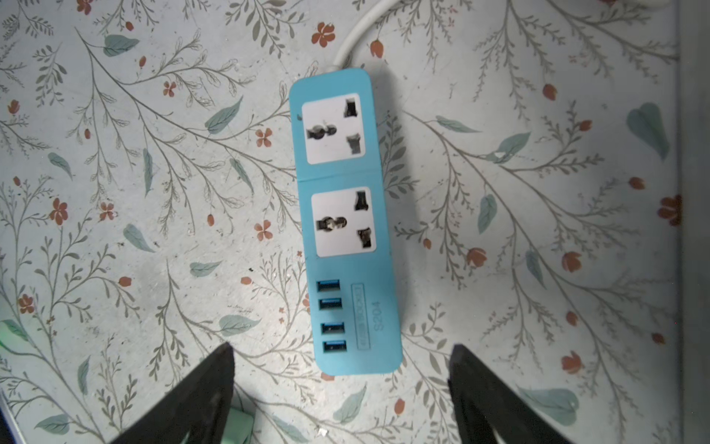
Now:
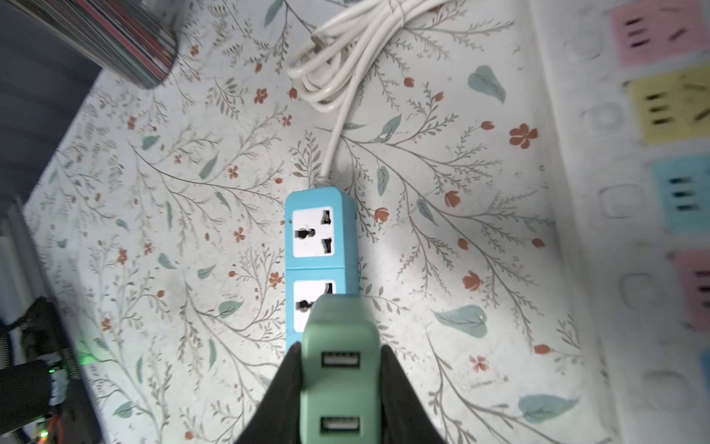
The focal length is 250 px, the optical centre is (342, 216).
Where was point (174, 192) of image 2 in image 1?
[159, 139]
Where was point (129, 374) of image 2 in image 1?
[65, 379]
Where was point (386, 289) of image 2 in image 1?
hidden
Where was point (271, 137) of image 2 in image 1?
hidden
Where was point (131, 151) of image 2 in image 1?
[81, 50]
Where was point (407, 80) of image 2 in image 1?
[548, 88]
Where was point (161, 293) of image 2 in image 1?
[126, 281]
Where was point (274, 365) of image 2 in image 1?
[296, 408]
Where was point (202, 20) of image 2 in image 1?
out of view
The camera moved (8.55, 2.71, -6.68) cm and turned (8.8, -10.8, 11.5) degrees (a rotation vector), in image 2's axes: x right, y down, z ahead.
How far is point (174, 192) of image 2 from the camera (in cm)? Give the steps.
Same point in image 1: (159, 139)
Lens distortion: small
With the camera's turn undone = (159, 139) rotated by (-8.8, 10.8, -11.5) degrees = (220, 214)
Disparity in x = 220 - 174 = 46 px
Pixels from centre = 220 - 342 = -122 px
Depth = (focal length * move right - pixels from centre * move ahead) / disparity = (250 * 8.55 - (-122) * (-6.68)) / 46 = (2137.5 - 814.96) / 46 = 1322.54 / 46 = 28.8 cm
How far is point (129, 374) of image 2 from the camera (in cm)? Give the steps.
Same point in image 1: (65, 379)
Lens distortion: small, but non-square pixels can throw off triangulation
Depth by eye: about 27.6 cm
